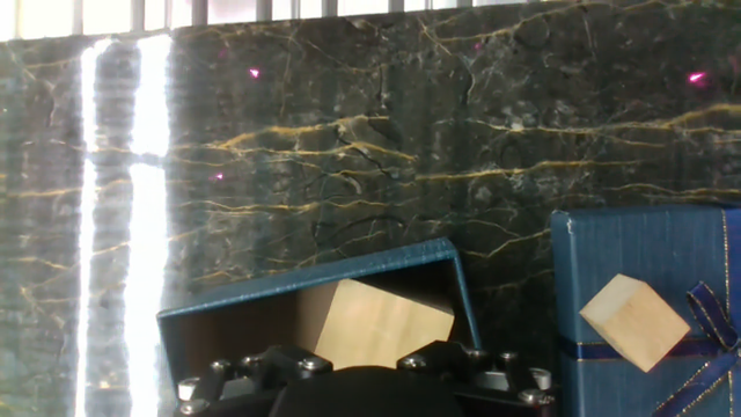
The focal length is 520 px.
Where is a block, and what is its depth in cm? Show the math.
Pixel: (629, 314)
Endpoints: (611, 344), (659, 296)
Span in pixels = √((659 - 611)² + (344 - 296)²) = 68 px
Real span ≈ 3.1 cm
Distance from the camera = focal length × real span / span in pixels = 520 × 3.1 / 68 = 23.7 cm
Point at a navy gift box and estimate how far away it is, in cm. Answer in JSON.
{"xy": [669, 244], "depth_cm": 26.4}
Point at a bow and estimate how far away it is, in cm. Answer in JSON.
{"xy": [711, 317], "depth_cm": 26.1}
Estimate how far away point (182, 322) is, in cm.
26.0
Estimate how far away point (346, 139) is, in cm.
30.9
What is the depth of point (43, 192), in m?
0.325
